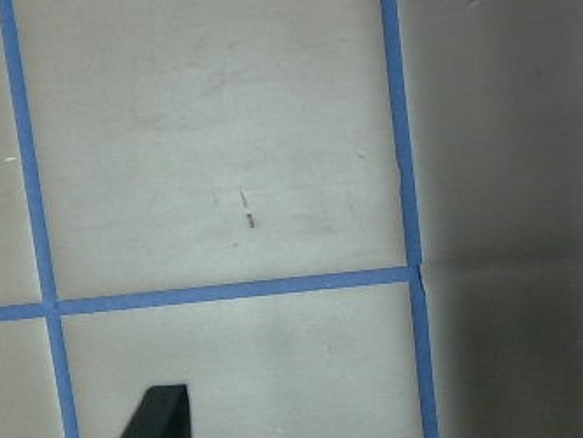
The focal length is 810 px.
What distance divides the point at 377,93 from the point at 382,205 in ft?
0.233

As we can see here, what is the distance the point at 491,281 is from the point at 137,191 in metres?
0.233

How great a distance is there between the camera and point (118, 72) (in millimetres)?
516

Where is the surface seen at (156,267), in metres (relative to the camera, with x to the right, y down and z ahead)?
(-0.087, 0.031, 0.539)

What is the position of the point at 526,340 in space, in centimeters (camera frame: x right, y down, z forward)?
(14.9, 7.8, 51.5)

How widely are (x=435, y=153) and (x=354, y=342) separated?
0.437ft

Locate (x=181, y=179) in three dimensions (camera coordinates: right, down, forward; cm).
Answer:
(-7.0, -2.6, 52.5)

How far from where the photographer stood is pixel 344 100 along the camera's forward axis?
1.640 feet

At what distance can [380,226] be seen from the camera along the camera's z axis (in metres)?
0.513

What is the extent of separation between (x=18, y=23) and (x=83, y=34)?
4.2 cm

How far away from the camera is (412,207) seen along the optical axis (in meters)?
0.508

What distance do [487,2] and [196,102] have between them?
191mm

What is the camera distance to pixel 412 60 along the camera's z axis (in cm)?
48.9

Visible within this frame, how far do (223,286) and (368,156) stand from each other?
127mm

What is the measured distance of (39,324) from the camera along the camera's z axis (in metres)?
0.558

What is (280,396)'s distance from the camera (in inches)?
21.47

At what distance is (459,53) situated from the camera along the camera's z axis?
484 mm

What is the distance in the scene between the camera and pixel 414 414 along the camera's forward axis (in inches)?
21.06
